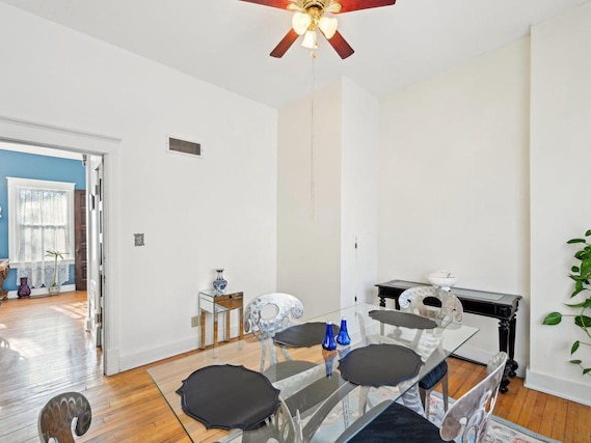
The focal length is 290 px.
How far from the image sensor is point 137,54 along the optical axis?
2.95 meters

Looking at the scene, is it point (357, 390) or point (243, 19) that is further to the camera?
point (243, 19)

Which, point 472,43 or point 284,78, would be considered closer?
point 472,43

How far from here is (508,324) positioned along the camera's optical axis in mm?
2463

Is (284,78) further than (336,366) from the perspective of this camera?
Yes

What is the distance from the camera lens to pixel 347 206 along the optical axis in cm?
344

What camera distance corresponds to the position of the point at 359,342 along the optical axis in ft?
6.11

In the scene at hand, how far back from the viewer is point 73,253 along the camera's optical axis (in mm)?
6672

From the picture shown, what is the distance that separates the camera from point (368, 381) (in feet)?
4.61

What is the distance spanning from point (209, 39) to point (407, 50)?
1.93 metres

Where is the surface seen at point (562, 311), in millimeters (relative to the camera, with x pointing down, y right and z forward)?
(737, 2174, 2369)

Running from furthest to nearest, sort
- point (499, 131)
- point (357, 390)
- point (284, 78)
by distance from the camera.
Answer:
point (284, 78)
point (499, 131)
point (357, 390)

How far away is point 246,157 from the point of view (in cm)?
391

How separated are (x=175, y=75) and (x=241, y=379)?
319cm

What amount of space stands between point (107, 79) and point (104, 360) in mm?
2690

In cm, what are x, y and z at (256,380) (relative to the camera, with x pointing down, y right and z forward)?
(74, -18, 137)

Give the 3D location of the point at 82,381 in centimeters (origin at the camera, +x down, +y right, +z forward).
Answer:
(147, -195, 269)

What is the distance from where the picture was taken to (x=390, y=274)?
3733mm

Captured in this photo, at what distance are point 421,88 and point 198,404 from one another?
378 cm

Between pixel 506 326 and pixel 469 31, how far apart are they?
2618 mm

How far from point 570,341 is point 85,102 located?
4636 millimetres

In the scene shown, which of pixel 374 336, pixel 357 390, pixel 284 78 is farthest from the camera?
pixel 284 78

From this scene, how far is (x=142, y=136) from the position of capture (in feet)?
9.93
